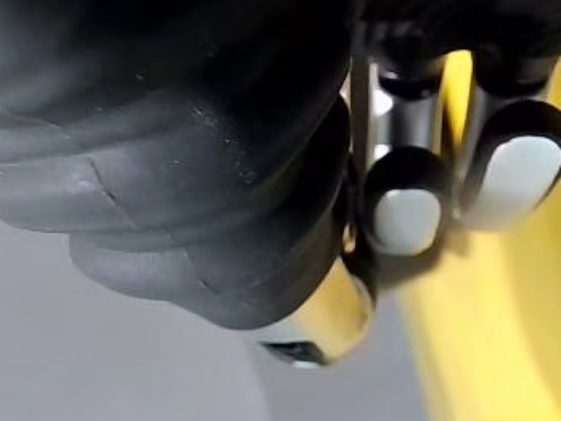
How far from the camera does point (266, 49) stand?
5.6 cm

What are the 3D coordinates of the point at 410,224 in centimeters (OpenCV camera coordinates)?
(3.1, 0.3, 11.3)

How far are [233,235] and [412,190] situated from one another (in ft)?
0.17

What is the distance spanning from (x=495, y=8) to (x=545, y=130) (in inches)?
1.28

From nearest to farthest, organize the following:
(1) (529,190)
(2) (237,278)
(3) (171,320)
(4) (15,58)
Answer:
(4) (15,58) → (2) (237,278) → (1) (529,190) → (3) (171,320)

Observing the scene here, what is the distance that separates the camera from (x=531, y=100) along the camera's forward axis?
0.10m

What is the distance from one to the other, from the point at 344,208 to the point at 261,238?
0.04 metres

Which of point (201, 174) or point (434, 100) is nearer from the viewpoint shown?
point (201, 174)

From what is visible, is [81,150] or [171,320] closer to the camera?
[81,150]

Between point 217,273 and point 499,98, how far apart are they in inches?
2.89

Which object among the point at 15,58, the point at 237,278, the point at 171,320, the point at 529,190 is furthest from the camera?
the point at 171,320

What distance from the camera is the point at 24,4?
4.2cm

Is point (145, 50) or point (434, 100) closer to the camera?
point (145, 50)

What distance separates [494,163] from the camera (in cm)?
10.7

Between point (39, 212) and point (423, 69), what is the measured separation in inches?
3.11

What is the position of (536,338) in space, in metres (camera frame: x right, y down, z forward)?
(0.106, 0.053, 0.189)

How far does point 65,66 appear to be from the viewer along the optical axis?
45mm

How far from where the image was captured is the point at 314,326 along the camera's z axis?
10.0 cm

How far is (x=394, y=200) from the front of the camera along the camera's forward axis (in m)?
0.11

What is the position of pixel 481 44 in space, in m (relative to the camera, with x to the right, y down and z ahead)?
(0.037, -0.031, 0.089)

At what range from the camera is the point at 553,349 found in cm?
17.8

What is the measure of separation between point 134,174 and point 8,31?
0.71 inches

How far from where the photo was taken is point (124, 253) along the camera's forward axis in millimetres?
70
